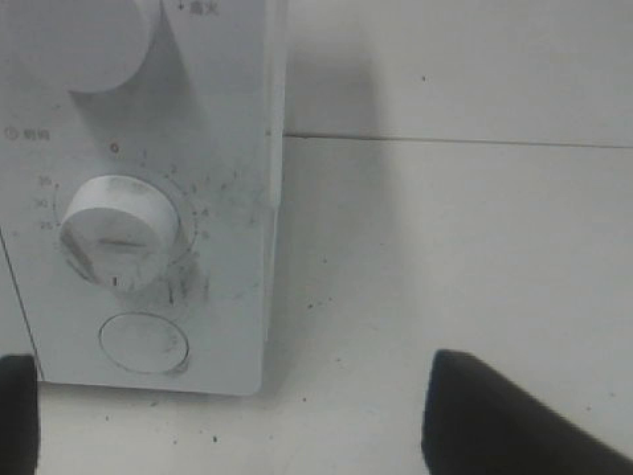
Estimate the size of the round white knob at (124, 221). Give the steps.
Physical size ≈ 3.8 cm
Edge pixels: (97, 284), (143, 181)
Size in the image = √((143 − 97)² + (284 − 181)²) = 113 px
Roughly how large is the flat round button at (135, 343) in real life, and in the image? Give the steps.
Physical size ≈ 3.6 cm
Edge pixels: (99, 343), (187, 343)
Size in the image = 187 − 99 = 88 px
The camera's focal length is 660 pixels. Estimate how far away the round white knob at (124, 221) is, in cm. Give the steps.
Distance from the camera = focal length × physical size / size in the image = 660 × 3.8 / 113 = 22.2 cm
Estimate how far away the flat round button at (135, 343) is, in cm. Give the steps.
Distance from the camera = focal length × physical size / size in the image = 660 × 3.6 / 88 = 27.0 cm
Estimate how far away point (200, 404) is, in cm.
29.7
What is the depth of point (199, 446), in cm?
27.9
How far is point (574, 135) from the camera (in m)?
0.48
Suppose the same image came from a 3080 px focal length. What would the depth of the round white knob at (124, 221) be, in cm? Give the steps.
Distance from the camera = focal length × physical size / size in the image = 3080 × 3.8 / 113 = 103.6 cm
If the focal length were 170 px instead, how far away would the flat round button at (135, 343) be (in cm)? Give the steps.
Distance from the camera = focal length × physical size / size in the image = 170 × 3.6 / 88 = 7.0 cm
